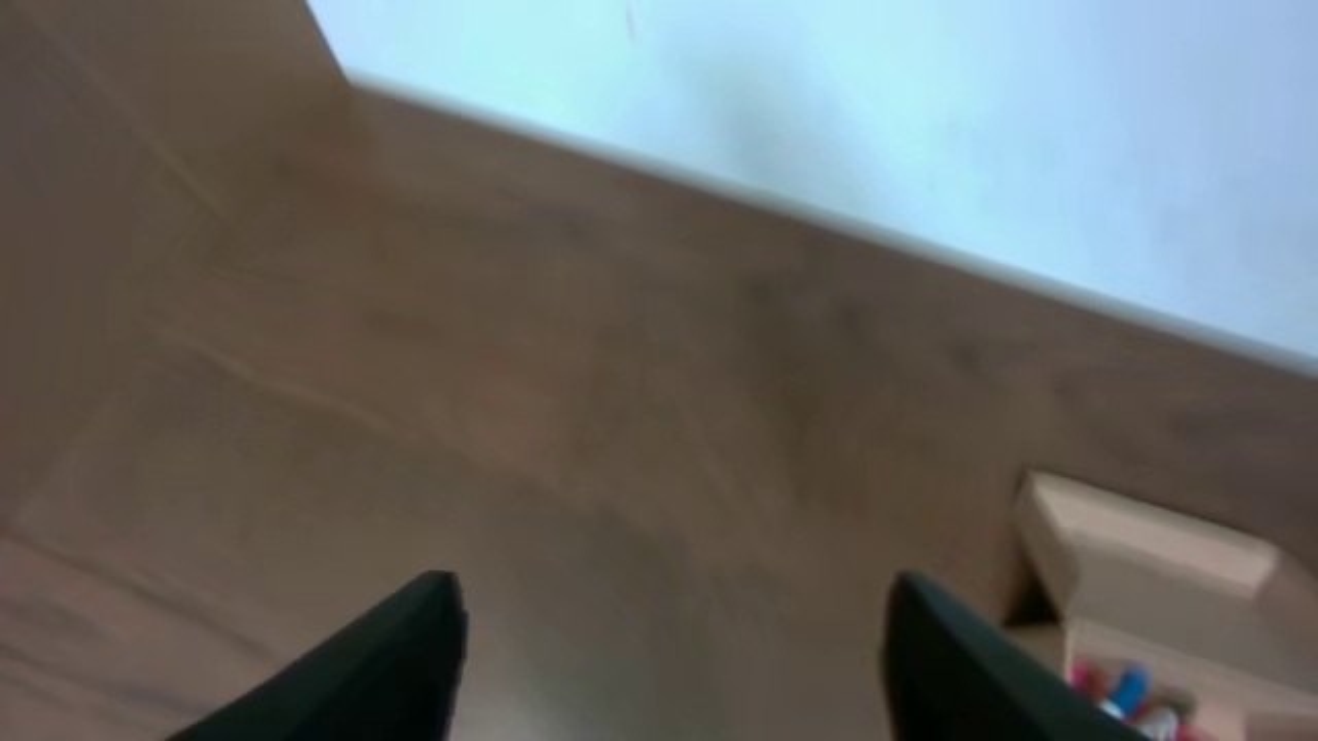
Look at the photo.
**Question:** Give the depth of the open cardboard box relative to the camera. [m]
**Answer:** The depth is 0.491 m.

